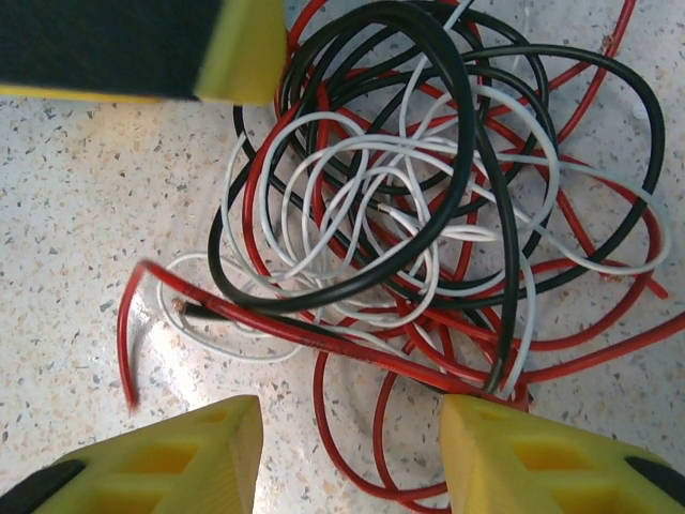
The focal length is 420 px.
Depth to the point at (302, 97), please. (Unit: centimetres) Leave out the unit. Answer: 12.9
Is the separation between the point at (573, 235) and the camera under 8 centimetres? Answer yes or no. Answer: No.
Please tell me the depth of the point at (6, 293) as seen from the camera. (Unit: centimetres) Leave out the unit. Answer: 16.1
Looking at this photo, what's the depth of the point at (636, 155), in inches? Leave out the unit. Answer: 6.2
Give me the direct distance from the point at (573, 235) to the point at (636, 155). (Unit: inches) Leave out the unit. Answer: 1.6
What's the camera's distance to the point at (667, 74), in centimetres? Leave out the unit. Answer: 16.1
